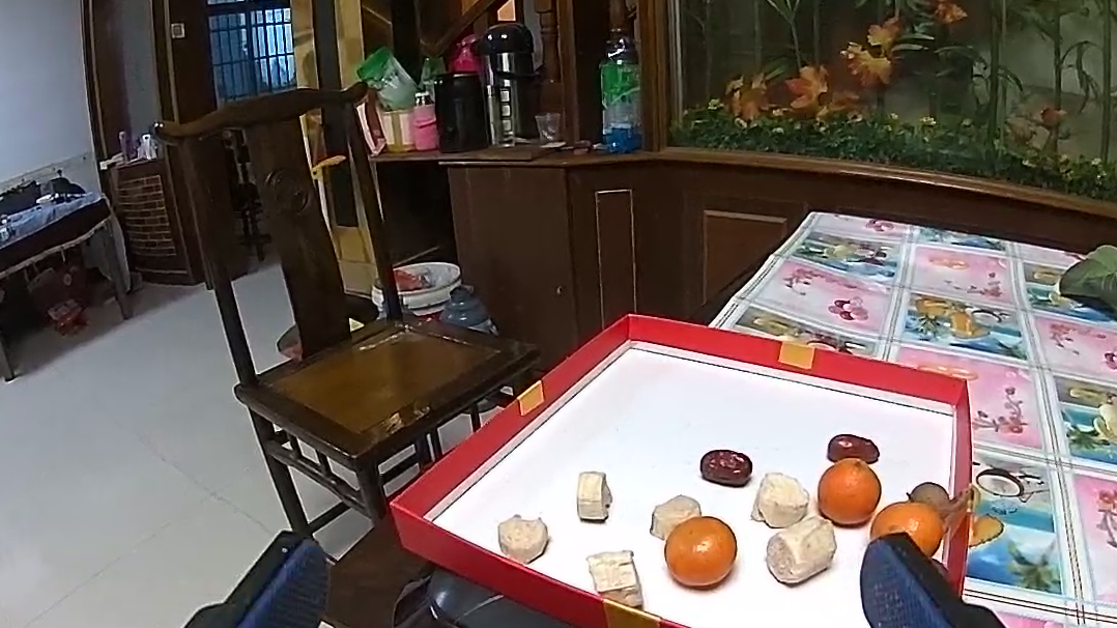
Query: How broad is the orange at (702, 549), in cm?
Result: roughly 3.2 centimeters
Query: How far into the scene is the dark date at (724, 465), counting from the camera, in cm?
Result: Somewhere near 33.3 centimeters.
Query: dist the dark date at (724, 465) to the orange at (702, 549), in cm?
Result: The distance is about 7.5 centimeters.
